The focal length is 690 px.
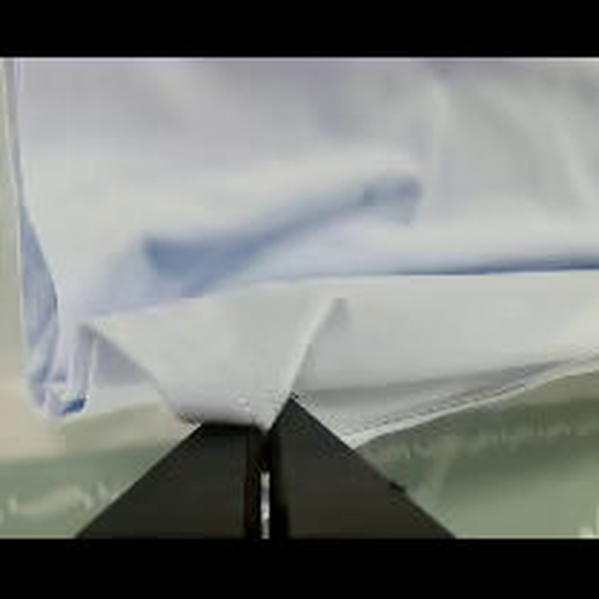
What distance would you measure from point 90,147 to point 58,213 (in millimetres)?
28

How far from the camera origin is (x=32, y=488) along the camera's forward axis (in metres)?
0.26

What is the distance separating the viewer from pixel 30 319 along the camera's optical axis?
9.89 inches

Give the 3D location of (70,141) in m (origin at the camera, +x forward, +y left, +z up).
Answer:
(0.250, 0.084, 0.058)

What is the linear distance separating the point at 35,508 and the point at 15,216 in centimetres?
11.5

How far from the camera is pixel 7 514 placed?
0.26 m

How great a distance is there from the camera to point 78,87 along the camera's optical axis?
0.819ft

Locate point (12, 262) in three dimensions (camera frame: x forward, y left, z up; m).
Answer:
(0.247, 0.104, 0.014)

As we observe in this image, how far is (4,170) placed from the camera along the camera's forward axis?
9.49 inches

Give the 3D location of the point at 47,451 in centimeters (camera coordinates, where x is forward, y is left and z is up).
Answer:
(26.5, 9.9, -6.0)

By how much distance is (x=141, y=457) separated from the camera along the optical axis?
0.930 ft

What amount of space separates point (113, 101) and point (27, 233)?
5.9 centimetres

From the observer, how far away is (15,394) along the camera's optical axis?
0.26 m

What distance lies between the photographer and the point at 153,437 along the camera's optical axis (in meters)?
0.28

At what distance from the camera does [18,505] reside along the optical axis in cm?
26.2

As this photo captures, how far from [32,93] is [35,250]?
0.06 metres

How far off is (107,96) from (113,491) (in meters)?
0.16
